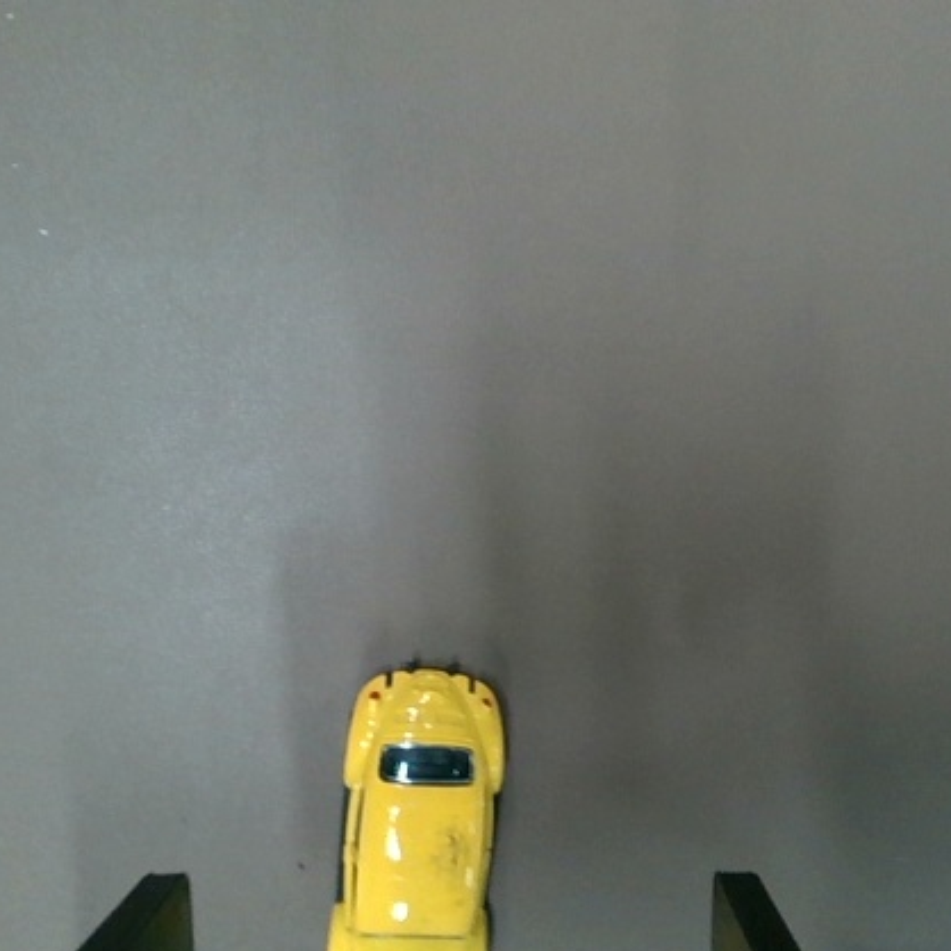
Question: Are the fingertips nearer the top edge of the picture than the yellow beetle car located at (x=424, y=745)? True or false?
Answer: False.

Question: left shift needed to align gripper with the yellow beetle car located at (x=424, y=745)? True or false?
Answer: true

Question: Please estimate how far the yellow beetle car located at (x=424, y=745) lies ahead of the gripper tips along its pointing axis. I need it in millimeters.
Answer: 79mm from the fingertips.

